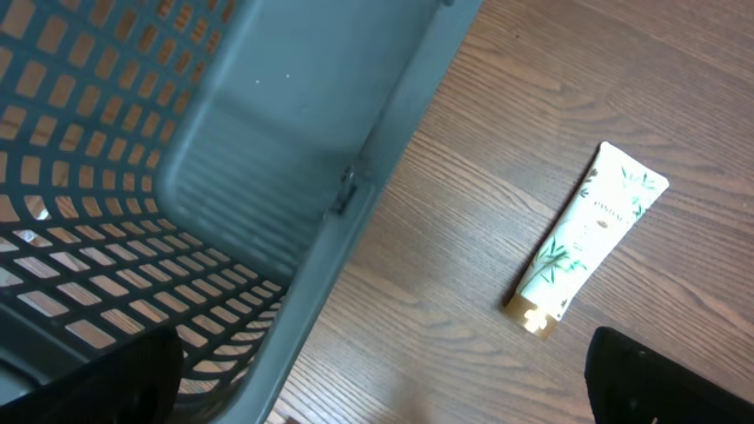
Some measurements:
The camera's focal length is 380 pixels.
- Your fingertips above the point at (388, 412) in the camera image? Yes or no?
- Yes
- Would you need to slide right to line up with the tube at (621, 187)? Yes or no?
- Yes
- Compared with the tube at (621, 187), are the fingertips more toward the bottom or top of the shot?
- Bottom
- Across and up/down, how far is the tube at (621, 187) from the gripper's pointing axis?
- 249 millimeters right, then 76 millimeters down
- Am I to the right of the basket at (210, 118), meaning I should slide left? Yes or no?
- Yes
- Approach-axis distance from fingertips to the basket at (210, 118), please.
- 395 millimeters
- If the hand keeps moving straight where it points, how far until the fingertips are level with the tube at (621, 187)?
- 292 millimeters
